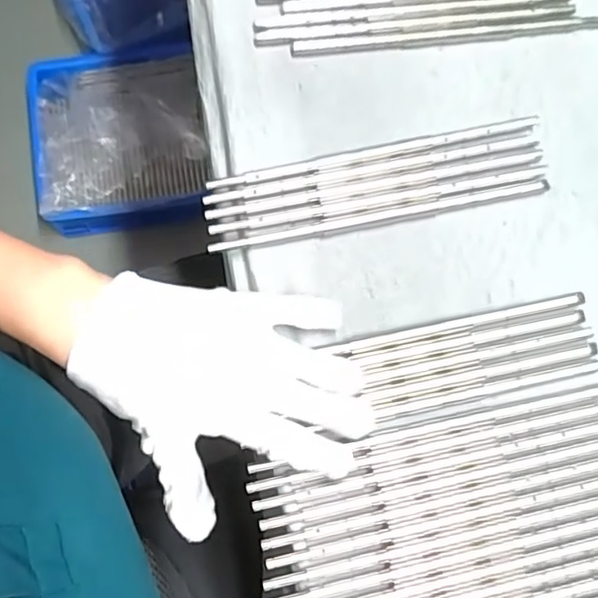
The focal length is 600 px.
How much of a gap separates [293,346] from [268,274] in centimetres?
5.0

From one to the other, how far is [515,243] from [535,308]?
0.042 meters

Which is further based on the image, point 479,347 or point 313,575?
point 479,347

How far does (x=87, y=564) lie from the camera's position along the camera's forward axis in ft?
0.752

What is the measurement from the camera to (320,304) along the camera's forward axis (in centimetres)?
34.7

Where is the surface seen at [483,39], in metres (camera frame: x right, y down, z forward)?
(0.120, -0.170, 0.415)

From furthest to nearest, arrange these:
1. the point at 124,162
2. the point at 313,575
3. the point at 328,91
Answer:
the point at 124,162 → the point at 328,91 → the point at 313,575

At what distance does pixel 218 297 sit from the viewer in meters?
0.332

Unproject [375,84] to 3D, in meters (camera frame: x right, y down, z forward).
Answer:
(0.048, -0.138, 0.400)

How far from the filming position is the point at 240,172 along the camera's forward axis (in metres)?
0.372

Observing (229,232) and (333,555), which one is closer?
(333,555)

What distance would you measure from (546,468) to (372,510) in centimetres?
10.1

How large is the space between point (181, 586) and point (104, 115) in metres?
0.812

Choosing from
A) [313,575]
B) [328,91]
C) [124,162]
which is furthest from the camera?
[124,162]

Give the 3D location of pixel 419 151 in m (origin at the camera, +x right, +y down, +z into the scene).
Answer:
(0.074, -0.091, 0.386)

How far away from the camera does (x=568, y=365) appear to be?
36.4 centimetres

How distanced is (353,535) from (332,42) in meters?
0.305

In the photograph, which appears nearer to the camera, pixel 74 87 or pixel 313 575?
pixel 313 575

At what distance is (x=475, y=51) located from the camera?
0.413 meters

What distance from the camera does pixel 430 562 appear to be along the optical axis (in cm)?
32.7

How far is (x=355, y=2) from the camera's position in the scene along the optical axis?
0.410m

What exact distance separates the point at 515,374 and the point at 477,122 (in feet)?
0.523

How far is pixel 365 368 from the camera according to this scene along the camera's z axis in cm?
34.9
